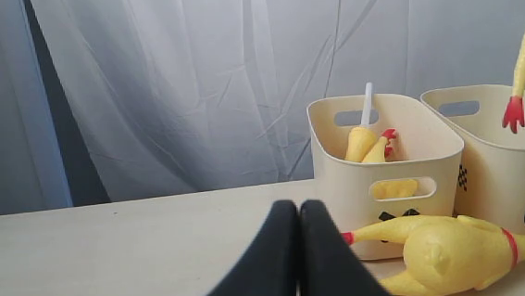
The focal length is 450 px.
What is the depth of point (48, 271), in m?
0.592
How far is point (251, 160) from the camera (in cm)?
94.4
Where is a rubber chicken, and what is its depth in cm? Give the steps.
Pixel: (454, 255)
Edges: (467, 216), (467, 289)
Size in the image = 289 − 216 = 73 px
True size ≈ 7.9 cm
Distance = focal length × true size / size in the image = 450 × 7.9 / 73 = 48.7 cm
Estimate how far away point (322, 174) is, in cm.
60.2
